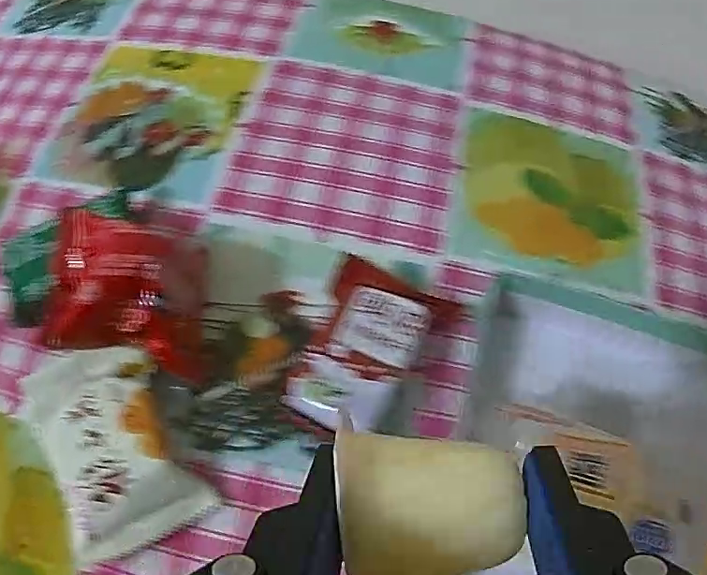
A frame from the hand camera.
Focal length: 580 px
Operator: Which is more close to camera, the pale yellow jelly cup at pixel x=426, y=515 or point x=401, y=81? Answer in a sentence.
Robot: The nearer to the camera, of the pale yellow jelly cup at pixel x=426, y=515 and point x=401, y=81, is the pale yellow jelly cup at pixel x=426, y=515.
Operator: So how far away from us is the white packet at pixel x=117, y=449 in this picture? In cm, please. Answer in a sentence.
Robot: Seen from the camera, the white packet at pixel x=117, y=449 lies at a depth of 20.8 cm.
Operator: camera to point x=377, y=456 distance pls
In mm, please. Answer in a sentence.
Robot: Point x=377, y=456 appears at a camera distance of 107 mm.
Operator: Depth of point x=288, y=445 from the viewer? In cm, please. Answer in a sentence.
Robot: The camera sees point x=288, y=445 at a depth of 23.6 cm.
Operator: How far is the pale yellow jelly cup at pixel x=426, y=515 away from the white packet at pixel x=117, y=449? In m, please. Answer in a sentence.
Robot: Taking depth into account, the pale yellow jelly cup at pixel x=426, y=515 and the white packet at pixel x=117, y=449 are 0.154 m apart.
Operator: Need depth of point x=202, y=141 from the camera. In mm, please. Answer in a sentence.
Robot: From where the picture was taken, point x=202, y=141 is about 316 mm away.
